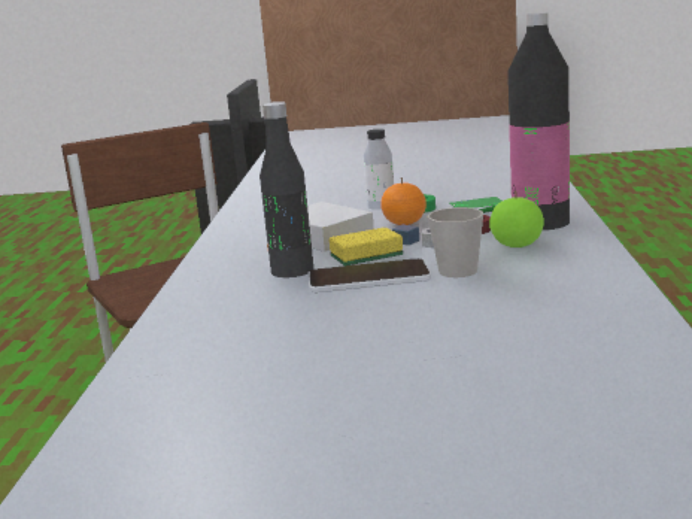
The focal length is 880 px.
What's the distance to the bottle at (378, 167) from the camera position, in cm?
About 148.6cm
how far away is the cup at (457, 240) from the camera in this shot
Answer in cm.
About 111.8cm
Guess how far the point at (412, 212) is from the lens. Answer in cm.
About 136.9cm
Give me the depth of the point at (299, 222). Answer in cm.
About 118.3cm
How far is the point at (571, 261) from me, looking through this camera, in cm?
About 116.3cm
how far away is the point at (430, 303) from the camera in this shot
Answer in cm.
About 106.2cm
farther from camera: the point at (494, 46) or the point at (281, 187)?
The point at (494, 46)
